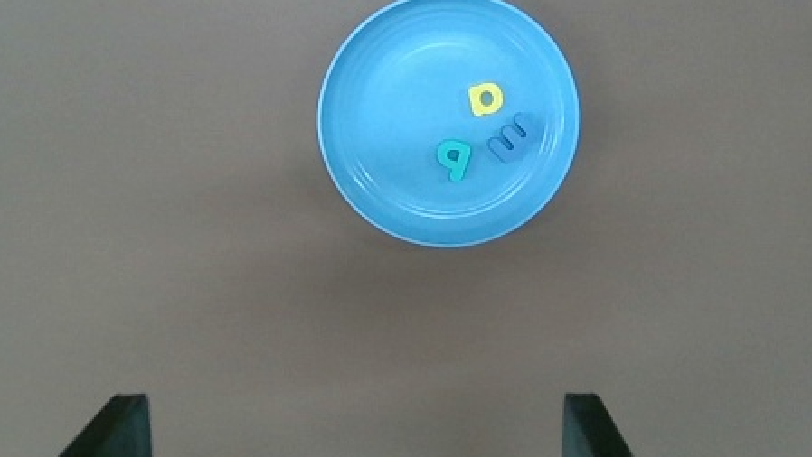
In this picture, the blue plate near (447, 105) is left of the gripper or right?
right
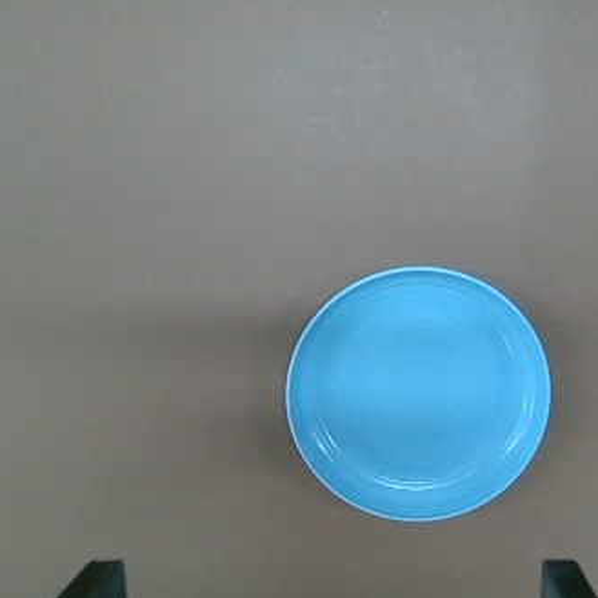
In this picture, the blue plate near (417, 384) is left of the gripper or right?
right
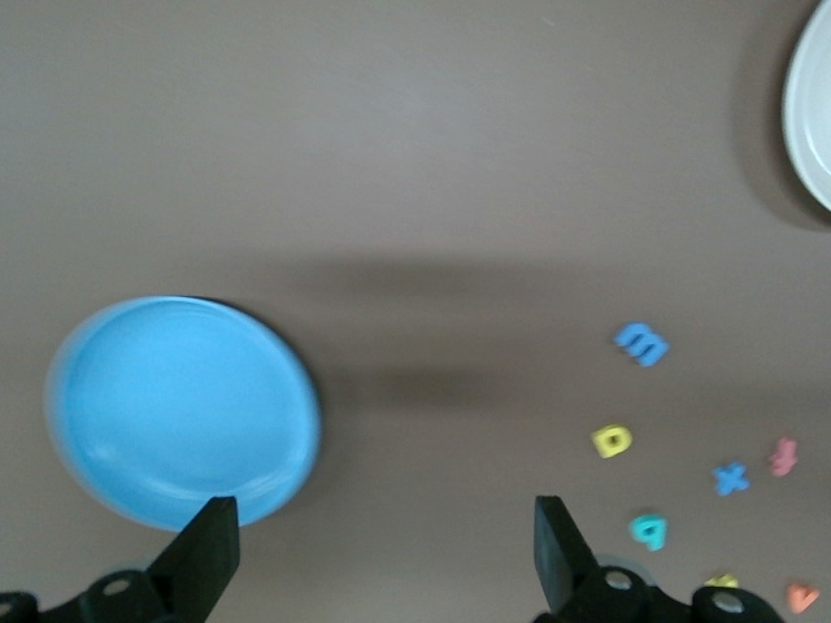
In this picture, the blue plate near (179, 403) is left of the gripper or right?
left
